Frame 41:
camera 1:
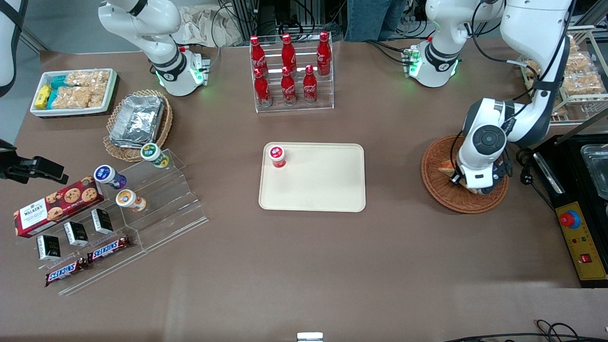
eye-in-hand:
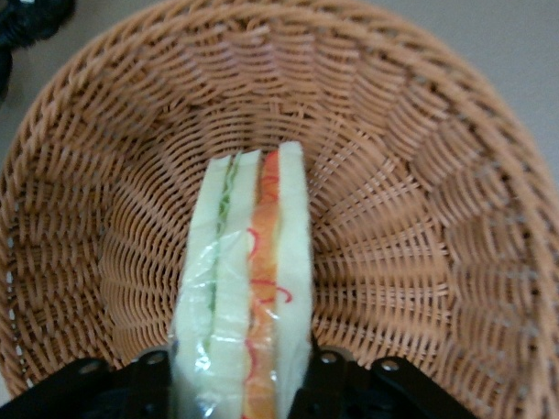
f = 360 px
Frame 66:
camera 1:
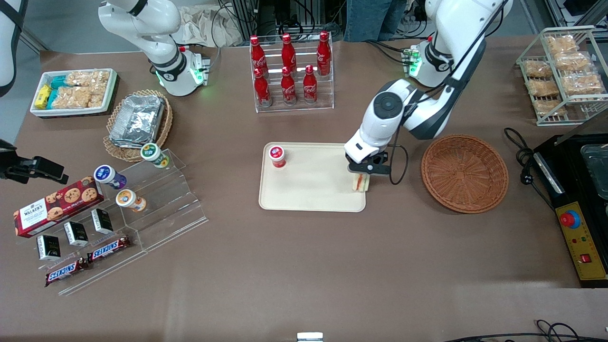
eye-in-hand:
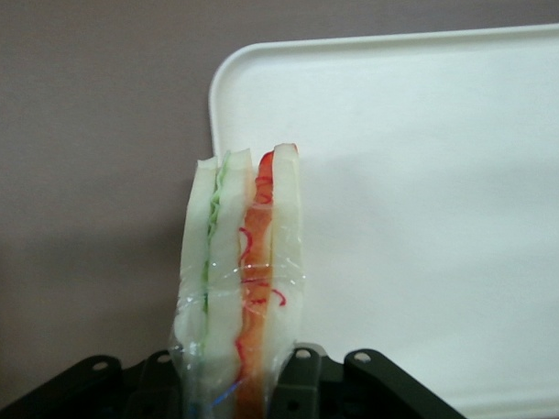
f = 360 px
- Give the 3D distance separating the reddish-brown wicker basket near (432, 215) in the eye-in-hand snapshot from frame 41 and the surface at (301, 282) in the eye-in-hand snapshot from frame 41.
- 90 mm
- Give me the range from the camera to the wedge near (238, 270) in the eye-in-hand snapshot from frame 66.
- 116 mm
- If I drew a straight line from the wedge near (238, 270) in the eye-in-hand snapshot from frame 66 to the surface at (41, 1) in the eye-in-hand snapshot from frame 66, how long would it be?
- 219 mm
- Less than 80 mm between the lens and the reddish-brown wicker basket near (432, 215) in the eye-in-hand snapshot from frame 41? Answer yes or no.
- no
